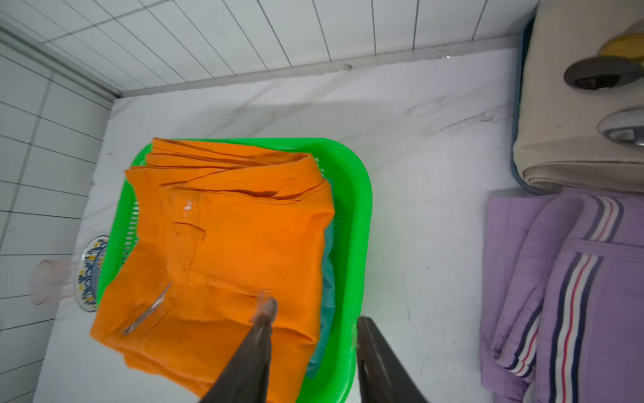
Who is nearer to the camera, pixel <137, 127> or pixel <200, 228>? Pixel <200, 228>
How far does the camera sit from the cream cloth at <564, 122>? 9.1 inches
Work out how far the cream cloth at <564, 122> is from pixel <73, 23>. 28.9 inches
What is the depth value of pixel <110, 212>? 19.7 inches
